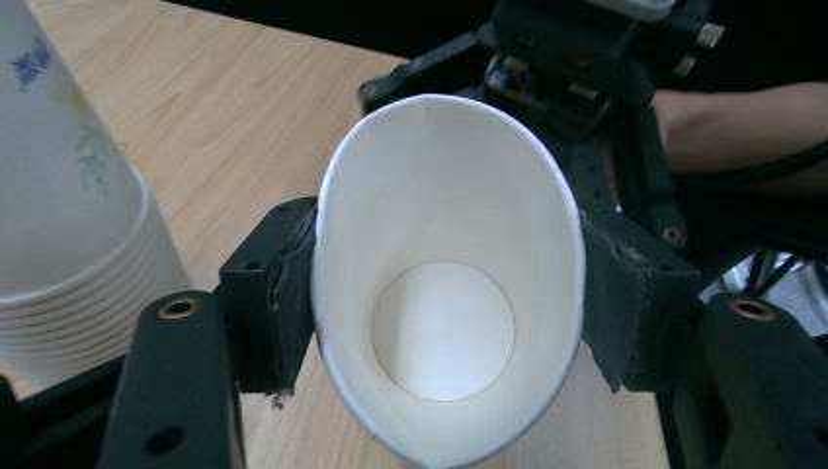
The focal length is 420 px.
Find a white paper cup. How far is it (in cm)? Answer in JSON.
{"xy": [446, 286], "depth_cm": 12.7}
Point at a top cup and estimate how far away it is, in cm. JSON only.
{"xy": [71, 190], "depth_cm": 12.1}
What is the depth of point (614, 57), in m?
0.136
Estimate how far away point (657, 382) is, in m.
0.075
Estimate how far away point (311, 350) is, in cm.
23.1
